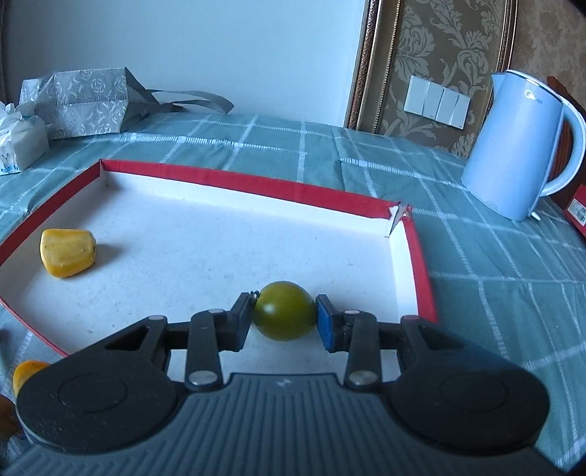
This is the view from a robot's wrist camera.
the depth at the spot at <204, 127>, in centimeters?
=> 43.1 cm.
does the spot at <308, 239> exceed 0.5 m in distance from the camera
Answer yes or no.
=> No.
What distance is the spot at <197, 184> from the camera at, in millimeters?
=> 248 mm.
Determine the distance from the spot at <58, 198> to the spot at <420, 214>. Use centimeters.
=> 39.2 cm.
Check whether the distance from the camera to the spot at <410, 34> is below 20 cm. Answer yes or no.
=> No.
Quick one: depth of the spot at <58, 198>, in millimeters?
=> 196 mm.
